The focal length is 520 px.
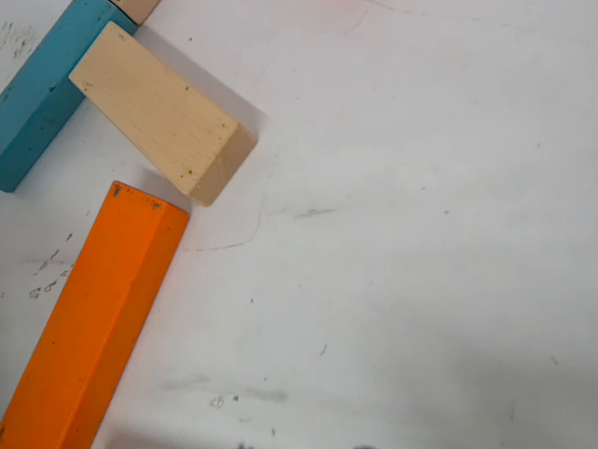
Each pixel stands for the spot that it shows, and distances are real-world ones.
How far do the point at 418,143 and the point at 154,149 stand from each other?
0.091 metres

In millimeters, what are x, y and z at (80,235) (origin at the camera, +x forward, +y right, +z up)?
(205, -86, -3)

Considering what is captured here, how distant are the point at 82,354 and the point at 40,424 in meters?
0.024

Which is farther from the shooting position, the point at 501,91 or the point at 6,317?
the point at 6,317

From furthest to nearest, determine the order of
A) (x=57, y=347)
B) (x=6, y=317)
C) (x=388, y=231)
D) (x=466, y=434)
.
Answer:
(x=6, y=317) > (x=57, y=347) > (x=388, y=231) > (x=466, y=434)

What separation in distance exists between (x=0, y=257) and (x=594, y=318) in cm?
21.7

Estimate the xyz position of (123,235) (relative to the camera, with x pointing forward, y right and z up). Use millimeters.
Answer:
(176, -59, -3)

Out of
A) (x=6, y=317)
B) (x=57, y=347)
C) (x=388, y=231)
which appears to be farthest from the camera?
(x=6, y=317)

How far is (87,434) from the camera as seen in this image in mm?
172

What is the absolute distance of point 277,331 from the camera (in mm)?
159

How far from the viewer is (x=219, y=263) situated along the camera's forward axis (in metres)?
0.174

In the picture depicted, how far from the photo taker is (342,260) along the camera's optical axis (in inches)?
6.18

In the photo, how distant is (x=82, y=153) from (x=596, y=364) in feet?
0.636

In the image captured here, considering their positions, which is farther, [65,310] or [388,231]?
[65,310]

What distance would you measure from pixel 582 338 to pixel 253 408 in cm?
9.0

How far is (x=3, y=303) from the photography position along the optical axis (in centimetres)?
21.1

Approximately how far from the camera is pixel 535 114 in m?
0.146

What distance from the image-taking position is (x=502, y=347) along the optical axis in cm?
13.3

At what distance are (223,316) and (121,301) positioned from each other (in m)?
0.033

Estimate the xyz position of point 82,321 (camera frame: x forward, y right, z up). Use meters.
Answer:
(0.174, -0.072, -0.029)

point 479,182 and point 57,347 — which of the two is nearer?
point 479,182

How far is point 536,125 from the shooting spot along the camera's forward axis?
14.5 cm

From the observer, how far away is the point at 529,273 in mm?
135
